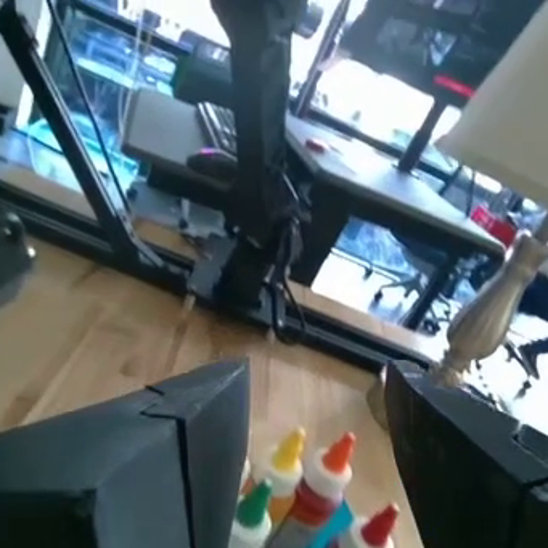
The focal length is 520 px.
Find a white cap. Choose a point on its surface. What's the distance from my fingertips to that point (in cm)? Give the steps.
Where the fingertips would meet: pixel (326, 377), depth ≈ 10.9 cm
White cap: pixel (327, 482), depth ≈ 31.4 cm
Forward = object depth - fingertip depth = 31.4 - 10.9 = 20.5 cm
Right of the fingertips ≈ 2.0 cm
Down from the fingertips ≈ 9.9 cm
Total distance = √(forward² + right² + down²) = √(20.5² + 2.0² + 9.9²) = 22.9 cm
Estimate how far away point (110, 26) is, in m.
3.166
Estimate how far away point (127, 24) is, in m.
3.145
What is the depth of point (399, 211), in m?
0.982
